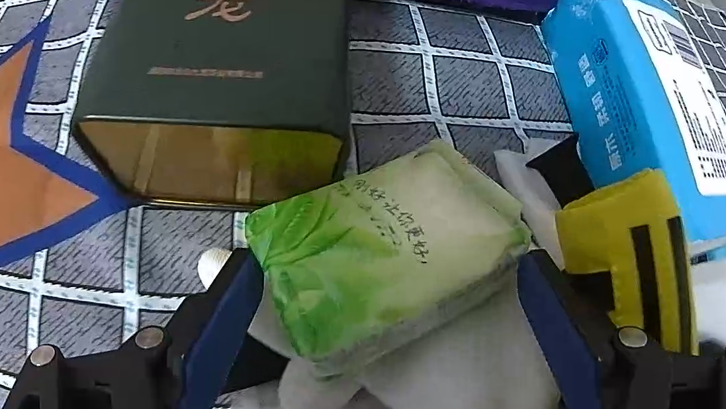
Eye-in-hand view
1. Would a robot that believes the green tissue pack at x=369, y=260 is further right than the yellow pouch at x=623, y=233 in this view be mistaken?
Yes
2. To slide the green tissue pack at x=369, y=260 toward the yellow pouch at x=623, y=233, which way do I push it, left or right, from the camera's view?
Right
